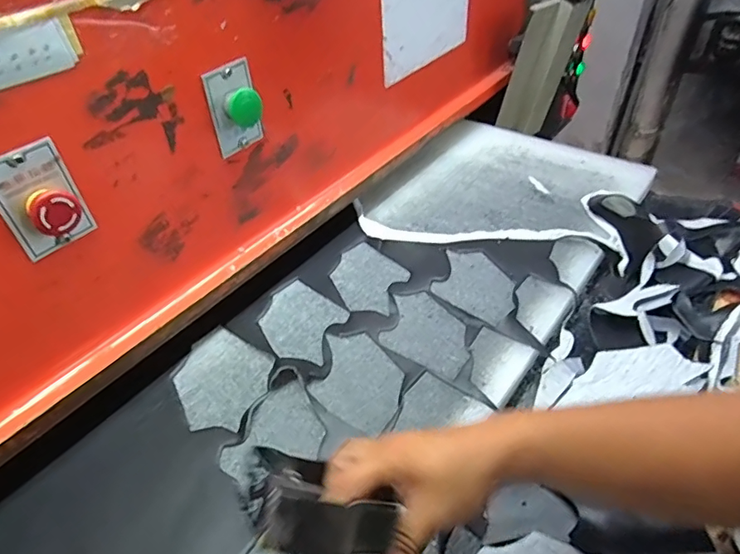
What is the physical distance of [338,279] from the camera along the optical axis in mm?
682

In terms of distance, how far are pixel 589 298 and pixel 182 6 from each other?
59.6 cm

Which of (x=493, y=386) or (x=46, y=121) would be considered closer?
(x=46, y=121)

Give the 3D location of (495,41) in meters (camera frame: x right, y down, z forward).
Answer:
(0.250, -0.469, 0.982)

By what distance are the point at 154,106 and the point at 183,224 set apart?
0.129m

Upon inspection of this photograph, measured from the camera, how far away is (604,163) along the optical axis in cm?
85.5

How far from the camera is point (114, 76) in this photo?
42.1cm

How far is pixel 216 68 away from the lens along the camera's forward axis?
495 millimetres

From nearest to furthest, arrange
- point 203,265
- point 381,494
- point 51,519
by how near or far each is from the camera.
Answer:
1. point 381,494
2. point 51,519
3. point 203,265

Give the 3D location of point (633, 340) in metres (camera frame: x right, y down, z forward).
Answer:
(0.315, 0.076, 0.590)

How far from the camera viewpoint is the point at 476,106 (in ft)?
3.164

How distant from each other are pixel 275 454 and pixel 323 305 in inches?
11.73

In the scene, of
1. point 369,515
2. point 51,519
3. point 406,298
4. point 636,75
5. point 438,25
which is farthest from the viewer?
point 636,75

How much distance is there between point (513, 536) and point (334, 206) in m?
0.468

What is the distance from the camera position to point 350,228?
762 mm

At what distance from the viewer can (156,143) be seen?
1.558 feet

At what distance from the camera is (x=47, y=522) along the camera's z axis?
46.1cm

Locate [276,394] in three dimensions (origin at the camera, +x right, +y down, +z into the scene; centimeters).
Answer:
(-10.3, 12.9, 54.4)

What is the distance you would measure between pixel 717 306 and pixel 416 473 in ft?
1.704

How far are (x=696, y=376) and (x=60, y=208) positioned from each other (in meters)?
0.625

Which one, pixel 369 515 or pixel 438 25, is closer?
pixel 369 515

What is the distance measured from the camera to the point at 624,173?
83.8 centimetres

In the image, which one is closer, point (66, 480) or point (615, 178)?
point (66, 480)
